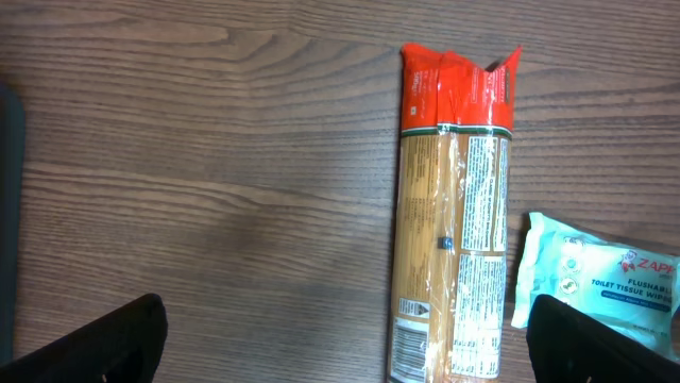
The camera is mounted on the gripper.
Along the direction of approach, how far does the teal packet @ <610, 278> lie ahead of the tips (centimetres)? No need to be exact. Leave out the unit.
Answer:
13
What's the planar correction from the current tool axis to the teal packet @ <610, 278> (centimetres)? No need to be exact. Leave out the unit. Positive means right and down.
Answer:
[20, 10]
